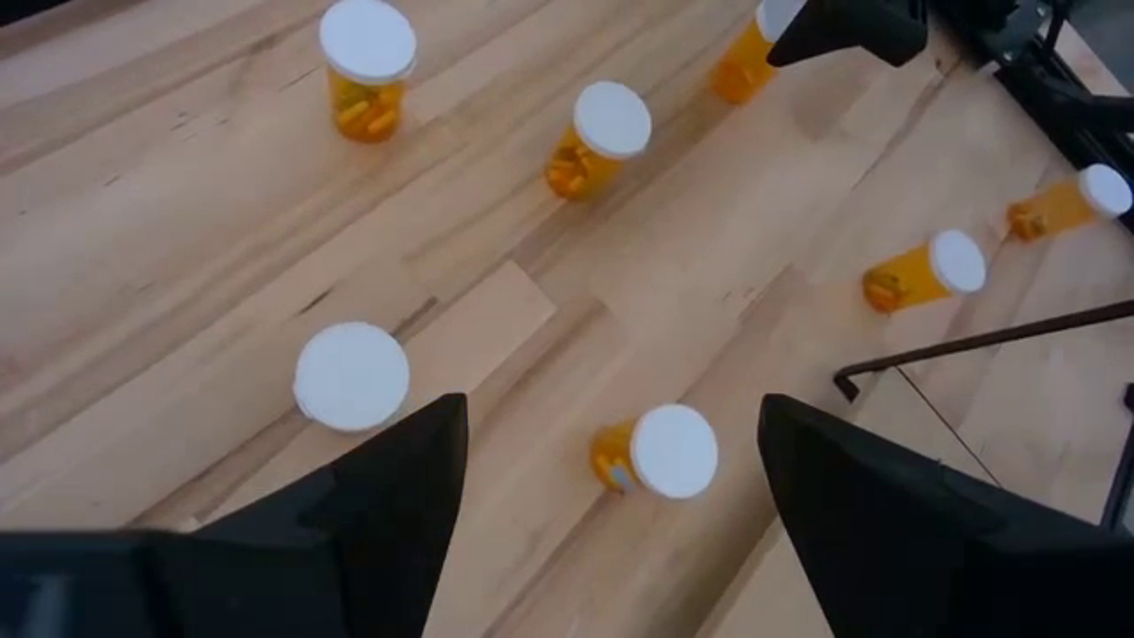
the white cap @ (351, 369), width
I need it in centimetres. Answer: 4.4 cm
